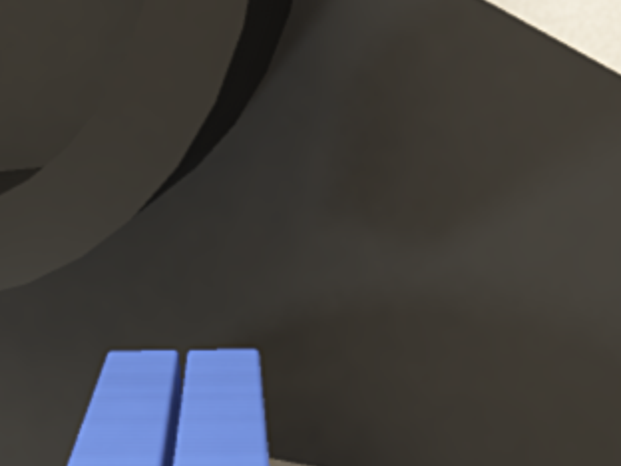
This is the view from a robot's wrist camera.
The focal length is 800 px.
The actual distance between pixel (578, 393) and pixel (418, 216) is close to 3.2 cm.
Seen from the camera, pixel (325, 359) lies at a depth of 11.8 cm.
From where the picture was taken, pixel (2, 70) is about 11.2 cm away.
Pixel (409, 180) lies at roughly 10.7 cm from the camera.
Judging by eye, pixel (418, 216) is 10.9 cm from the camera.
